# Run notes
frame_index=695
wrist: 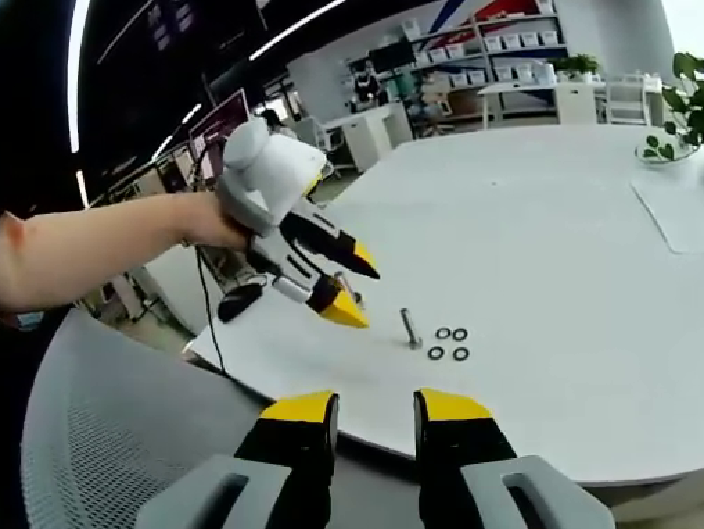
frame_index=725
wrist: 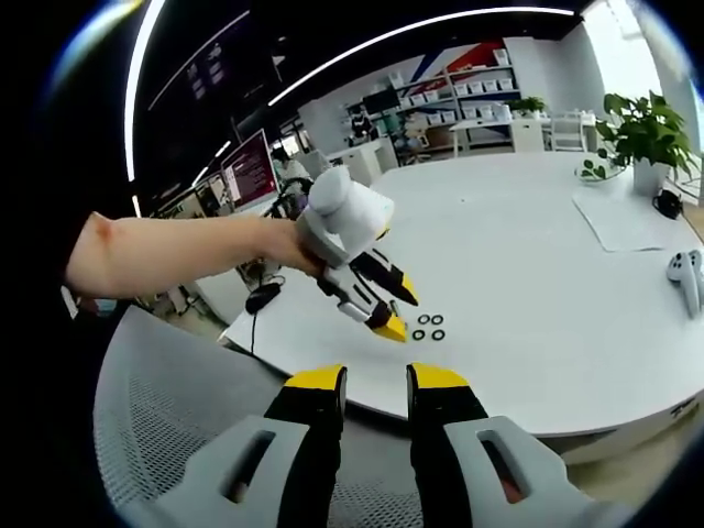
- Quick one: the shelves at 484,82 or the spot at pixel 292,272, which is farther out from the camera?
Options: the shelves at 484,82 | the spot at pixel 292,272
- the shelves at 484,82
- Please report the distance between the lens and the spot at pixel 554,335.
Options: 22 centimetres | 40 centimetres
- 22 centimetres
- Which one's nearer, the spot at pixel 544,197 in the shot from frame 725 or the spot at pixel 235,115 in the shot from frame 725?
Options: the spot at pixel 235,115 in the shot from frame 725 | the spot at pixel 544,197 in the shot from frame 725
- the spot at pixel 544,197 in the shot from frame 725
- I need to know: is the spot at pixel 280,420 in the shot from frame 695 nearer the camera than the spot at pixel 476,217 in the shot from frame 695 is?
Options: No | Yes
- Yes
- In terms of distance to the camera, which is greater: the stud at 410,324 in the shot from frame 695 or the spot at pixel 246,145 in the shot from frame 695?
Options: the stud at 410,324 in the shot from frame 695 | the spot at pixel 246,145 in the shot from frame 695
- the stud at 410,324 in the shot from frame 695
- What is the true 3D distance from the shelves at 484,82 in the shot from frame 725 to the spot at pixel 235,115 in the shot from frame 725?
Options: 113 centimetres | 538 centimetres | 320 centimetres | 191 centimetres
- 538 centimetres
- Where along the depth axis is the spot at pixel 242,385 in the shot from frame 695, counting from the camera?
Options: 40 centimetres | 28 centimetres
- 40 centimetres
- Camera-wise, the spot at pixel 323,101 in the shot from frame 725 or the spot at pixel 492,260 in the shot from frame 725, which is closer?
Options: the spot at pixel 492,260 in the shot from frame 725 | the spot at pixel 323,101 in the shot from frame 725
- the spot at pixel 492,260 in the shot from frame 725
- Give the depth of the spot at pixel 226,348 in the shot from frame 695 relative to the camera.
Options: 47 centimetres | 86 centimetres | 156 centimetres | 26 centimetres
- 47 centimetres
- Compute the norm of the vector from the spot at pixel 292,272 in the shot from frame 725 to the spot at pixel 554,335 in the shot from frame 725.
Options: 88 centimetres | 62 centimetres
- 62 centimetres
